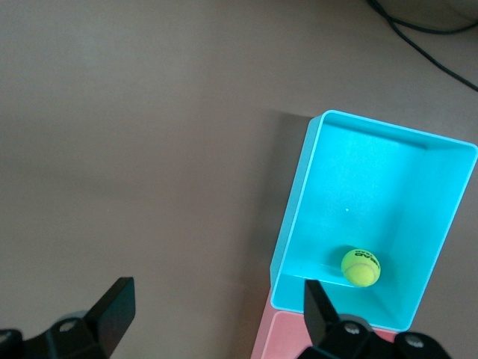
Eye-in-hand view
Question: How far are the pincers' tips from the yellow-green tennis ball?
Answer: 16 in

